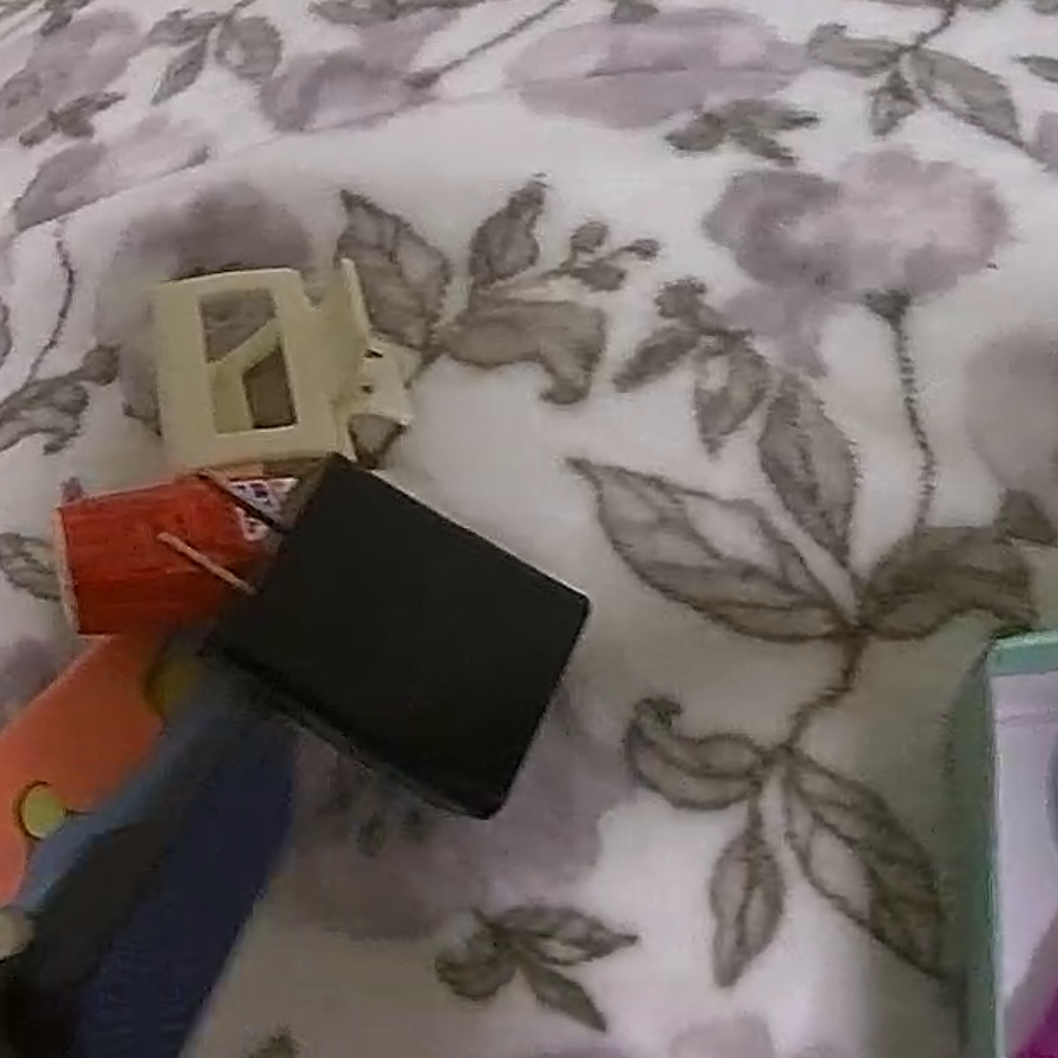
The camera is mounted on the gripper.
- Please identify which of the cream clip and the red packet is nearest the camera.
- The red packet.
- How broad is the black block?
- 49 mm.
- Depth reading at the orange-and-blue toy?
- 157 mm.
